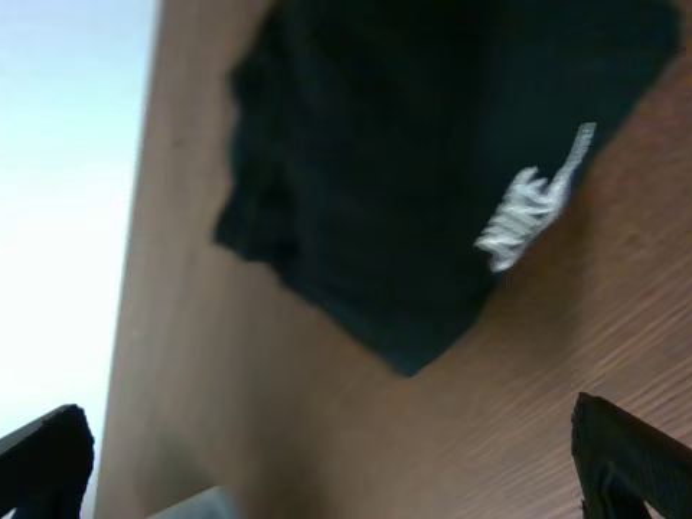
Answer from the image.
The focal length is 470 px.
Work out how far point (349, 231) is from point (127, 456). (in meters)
The distance is about 0.598 meters.
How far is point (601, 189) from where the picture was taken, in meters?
Roughly 0.145 meters from the viewpoint.
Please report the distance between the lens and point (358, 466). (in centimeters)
I'd estimate 25.7 centimeters.
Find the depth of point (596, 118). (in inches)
4.9 inches from the camera.
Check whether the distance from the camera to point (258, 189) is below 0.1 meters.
No.
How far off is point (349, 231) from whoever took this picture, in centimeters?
It's 17.9 centimeters away.
